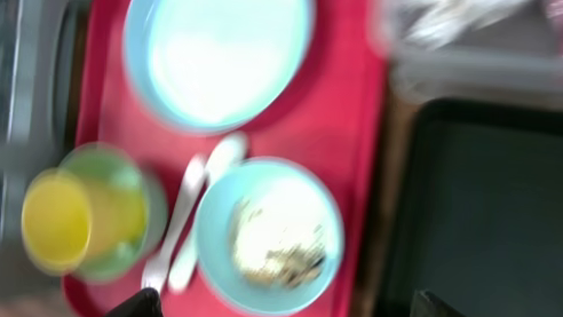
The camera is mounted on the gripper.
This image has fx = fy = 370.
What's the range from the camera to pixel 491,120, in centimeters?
It's roughly 27.0 centimeters from the lens.
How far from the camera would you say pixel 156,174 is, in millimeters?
Somewhere near 365 millimeters.
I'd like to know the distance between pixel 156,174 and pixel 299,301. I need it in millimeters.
Roughly 185 millimeters.
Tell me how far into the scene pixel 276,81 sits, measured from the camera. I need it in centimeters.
32.3 centimeters from the camera.
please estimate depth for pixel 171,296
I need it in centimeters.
Estimated at 36.0 centimeters.
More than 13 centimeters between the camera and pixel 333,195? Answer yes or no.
Yes
